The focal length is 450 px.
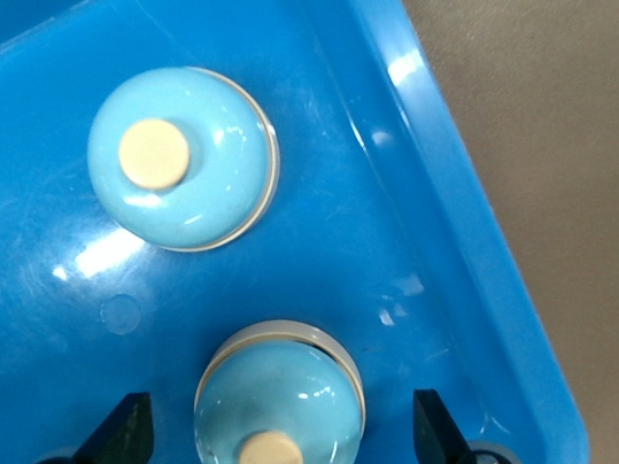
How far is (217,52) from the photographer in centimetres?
16.2

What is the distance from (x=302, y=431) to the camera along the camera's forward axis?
0.438 feet

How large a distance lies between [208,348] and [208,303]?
0.059 feet

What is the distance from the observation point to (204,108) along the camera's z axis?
0.431 feet

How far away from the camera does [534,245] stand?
168 millimetres

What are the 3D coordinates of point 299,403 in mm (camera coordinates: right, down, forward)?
(-3, 53, 136)

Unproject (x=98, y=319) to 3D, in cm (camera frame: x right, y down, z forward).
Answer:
(-8.3, 3.4, 17.3)

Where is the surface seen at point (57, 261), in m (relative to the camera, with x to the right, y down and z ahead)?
(-0.097, 0.011, 0.171)

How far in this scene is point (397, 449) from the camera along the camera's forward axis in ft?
0.571

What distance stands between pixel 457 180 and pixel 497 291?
0.037 meters

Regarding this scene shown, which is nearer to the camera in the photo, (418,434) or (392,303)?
(418,434)

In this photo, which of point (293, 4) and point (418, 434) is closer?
point (418, 434)

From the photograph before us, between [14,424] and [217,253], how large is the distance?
110mm

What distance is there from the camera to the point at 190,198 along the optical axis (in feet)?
0.429

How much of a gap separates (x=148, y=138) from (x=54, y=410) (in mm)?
126

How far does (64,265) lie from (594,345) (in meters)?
0.209

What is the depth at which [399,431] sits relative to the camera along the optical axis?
0.571 feet

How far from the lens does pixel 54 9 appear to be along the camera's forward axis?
0.159 meters

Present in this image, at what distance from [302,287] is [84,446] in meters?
0.086

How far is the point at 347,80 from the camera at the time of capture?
0.158 m

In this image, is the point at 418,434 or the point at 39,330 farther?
the point at 39,330
